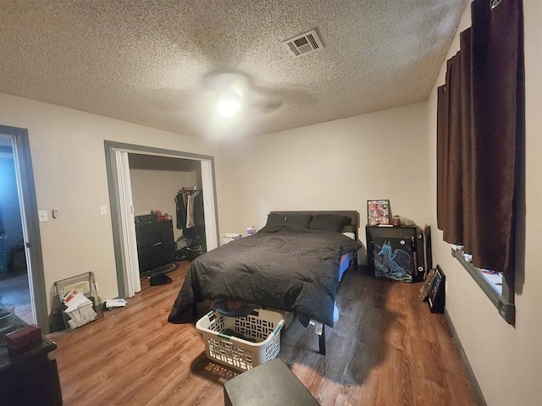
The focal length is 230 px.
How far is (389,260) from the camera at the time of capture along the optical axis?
10.2 ft

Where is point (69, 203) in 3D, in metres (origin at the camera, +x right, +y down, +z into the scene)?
(-2.25, 0.00, 2.54)

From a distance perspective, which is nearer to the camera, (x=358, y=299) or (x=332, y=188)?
(x=358, y=299)

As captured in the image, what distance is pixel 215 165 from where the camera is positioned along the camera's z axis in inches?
180

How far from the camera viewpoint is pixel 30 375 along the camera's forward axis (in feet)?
3.91

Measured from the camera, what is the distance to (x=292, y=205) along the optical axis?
13.4 ft

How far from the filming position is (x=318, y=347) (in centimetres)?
186

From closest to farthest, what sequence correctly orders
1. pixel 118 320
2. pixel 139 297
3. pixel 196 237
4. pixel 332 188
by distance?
pixel 118 320, pixel 139 297, pixel 332 188, pixel 196 237

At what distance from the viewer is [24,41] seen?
1.48 metres

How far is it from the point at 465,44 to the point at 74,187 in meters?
3.58

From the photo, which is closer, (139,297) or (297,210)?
(139,297)

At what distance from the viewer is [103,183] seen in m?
2.85

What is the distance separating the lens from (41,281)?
2281mm

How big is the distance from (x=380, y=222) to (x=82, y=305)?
150 inches

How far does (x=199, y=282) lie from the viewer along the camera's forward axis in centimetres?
217

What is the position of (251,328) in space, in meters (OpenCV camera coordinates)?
(-0.16, 1.08, 1.94)

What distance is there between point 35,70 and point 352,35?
2.46 meters

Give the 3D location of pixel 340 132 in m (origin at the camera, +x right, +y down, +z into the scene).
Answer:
(1.10, -1.12, 3.59)

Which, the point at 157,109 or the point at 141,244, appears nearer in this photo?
the point at 157,109

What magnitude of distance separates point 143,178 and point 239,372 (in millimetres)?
4263

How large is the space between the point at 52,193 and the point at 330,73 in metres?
3.09

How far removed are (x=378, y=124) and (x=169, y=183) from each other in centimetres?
437

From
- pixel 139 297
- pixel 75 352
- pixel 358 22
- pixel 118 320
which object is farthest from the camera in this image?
pixel 139 297
